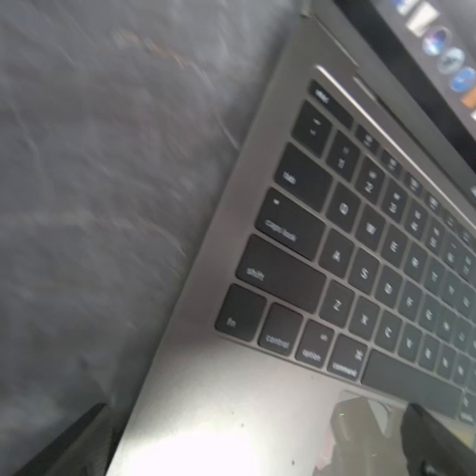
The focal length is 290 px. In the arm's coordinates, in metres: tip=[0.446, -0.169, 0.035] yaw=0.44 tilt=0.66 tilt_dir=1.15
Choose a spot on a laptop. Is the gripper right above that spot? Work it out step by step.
Laptop: pixel (449, 163)
Spot straight below the gripper: (230, 396)
Error right in the image ≈ 0.134 m
Error up in the image ≈ 0.094 m
Image right, in the arm's axes = (cos(yaw), sin(yaw)) = (cos(0.44), sin(0.44)) = (0.905, 0.426)
Image up, in the arm's axes = (-sin(yaw), cos(yaw)) = (-0.426, 0.905)
Move = error right * image right + error up * image up = 0.134 * (0.905, 0.426) + 0.094 * (-0.426, 0.905) = (0.081, 0.142) m
New position = tip + move = (0.446, -0.169) + (0.081, 0.142) = (0.527, -0.027) m
Length of the move = sqrt(0.081^2 + 0.142^2) = 0.163 m
Lined up (within 0.02 m)? 0.163 >= 0.02, so no
